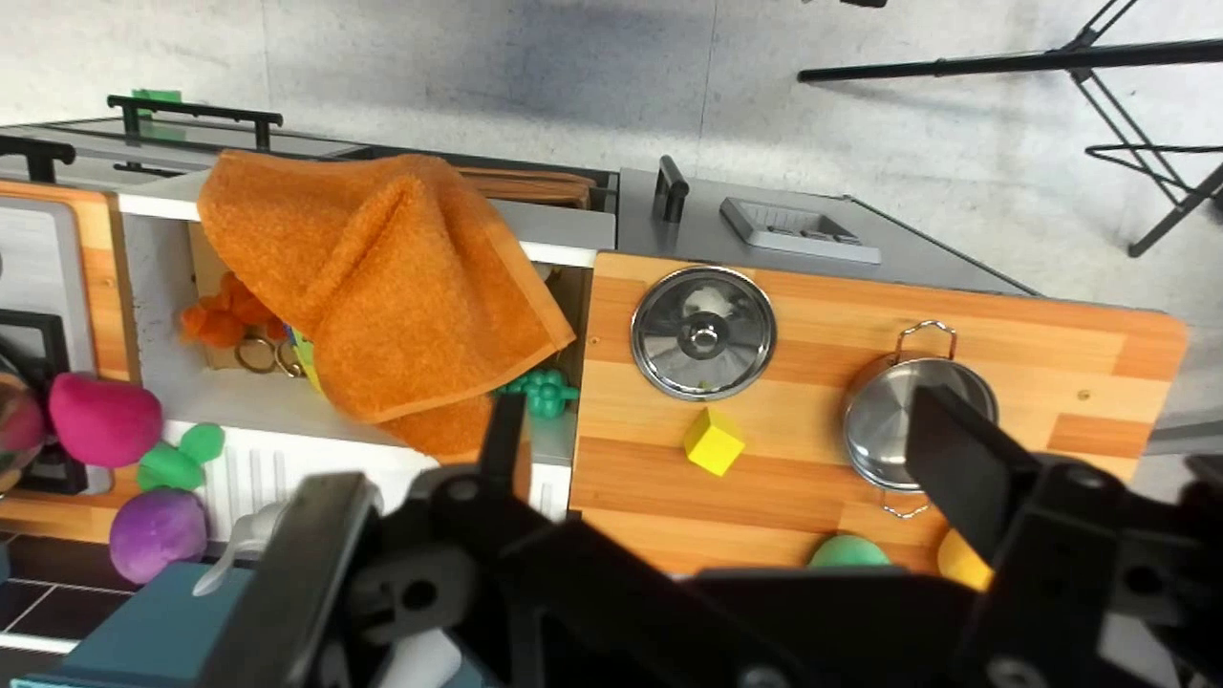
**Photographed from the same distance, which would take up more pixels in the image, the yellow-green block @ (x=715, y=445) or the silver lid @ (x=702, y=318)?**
the silver lid

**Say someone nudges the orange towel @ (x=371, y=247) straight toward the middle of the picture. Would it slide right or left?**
right

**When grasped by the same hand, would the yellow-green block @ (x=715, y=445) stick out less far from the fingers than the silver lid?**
yes

